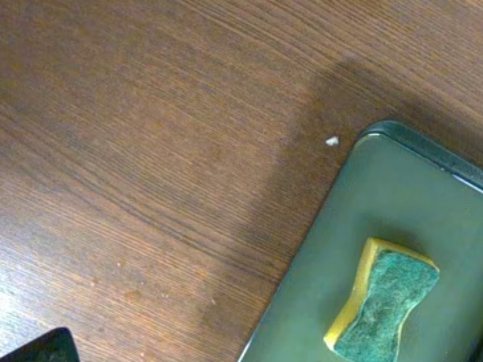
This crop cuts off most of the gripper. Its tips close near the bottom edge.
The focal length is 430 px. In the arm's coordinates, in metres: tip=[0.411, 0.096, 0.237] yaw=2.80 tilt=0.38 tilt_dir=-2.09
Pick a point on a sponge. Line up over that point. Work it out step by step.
Sponge: at (396, 280)
Where the gripper would land: (270, 214)
Error right in the picture ≈ 0.094 m
Error up in the picture ≈ -0.046 m
Picture right, in the arm's axes = (cos(yaw), sin(yaw)) = (cos(2.80), sin(2.80)) = (-0.942, 0.335)
Picture up, in the arm's axes = (-sin(yaw), cos(yaw)) = (-0.335, -0.942)
Move = error right · picture right + error up · picture up = 0.094 · (-0.942, 0.335) + (-0.046) · (-0.335, -0.942) = (-0.073, 0.075) m
Target = tip + move = (0.411, 0.096) + (-0.073, 0.075) = (0.338, 0.171) m
Distance to move = √((-0.073)² + 0.075²) = 0.105 m
Lined up before the move (within 0.02 m)? 0.105 ≥ 0.02, so no
